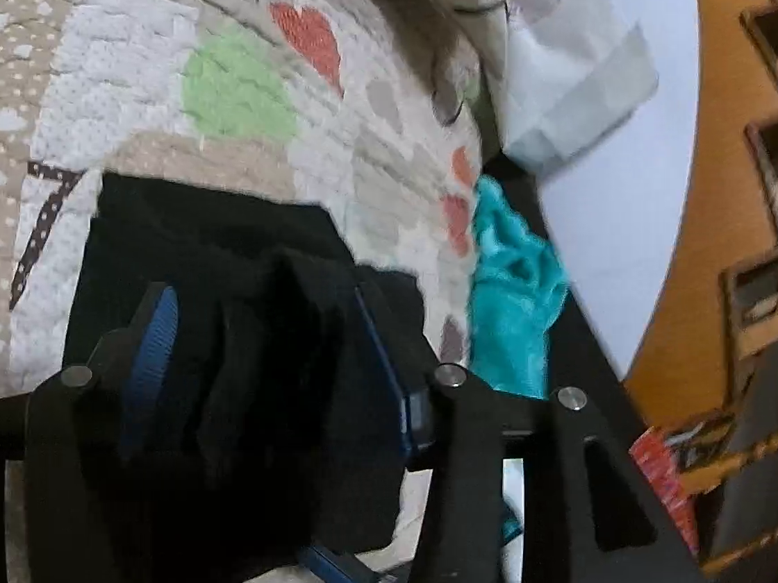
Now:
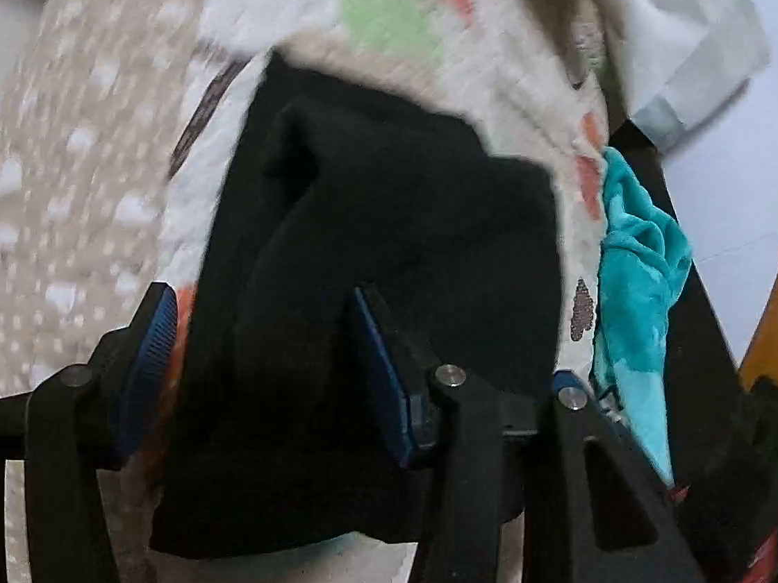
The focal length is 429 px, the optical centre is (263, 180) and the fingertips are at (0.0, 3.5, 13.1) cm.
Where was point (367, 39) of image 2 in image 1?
[214, 125]
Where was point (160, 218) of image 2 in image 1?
[6, 349]
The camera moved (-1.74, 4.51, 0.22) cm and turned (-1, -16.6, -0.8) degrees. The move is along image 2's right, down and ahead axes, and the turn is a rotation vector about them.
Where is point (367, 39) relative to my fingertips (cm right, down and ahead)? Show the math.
Match in image 1: (214, 125)
Lens distortion: too large to triangulate
Depth ≈ 22.2 cm
Right of the camera ≈ 5.7 cm
Down from the camera ≈ -7.8 cm
Offset = (right, down, depth) - fingertips = (5.7, -7.8, 22.2) - (0.0, 3.5, 13.1) = (5.7, -11.3, 9.1) cm
If I closed now, would that point be between the fingertips? no
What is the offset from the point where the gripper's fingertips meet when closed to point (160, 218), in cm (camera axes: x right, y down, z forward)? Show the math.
Match in image 1: (6, 349)
Lens distortion: too large to triangulate
Depth ≈ 15.1 cm
Right of the camera = (x - centre x) * depth / focal length = (160 - 263) * 15.1 / 429 = -3.6 cm
Down from the camera = (y - centre y) * depth / focal length = (218 - 180) * 15.1 / 429 = 1.3 cm
Offset = (right, down, depth) - fingertips = (-3.6, 1.3, 15.1) - (0.0, 3.5, 13.1) = (-3.6, -2.2, 2.0) cm
If I closed now, would that point be between the fingertips? no
